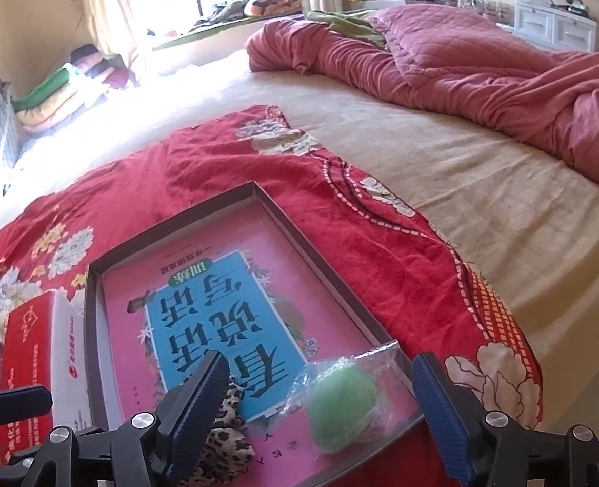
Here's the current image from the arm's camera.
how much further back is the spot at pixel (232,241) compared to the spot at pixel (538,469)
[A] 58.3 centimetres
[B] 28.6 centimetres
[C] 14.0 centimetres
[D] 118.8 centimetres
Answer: [B]
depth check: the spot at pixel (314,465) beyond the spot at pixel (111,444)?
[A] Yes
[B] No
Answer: [A]
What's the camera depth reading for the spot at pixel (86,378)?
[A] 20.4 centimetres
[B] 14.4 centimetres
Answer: [A]
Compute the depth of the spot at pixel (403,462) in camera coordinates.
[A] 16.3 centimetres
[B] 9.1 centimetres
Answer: [A]
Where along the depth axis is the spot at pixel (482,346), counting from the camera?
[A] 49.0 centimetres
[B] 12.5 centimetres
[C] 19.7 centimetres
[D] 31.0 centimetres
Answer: [C]
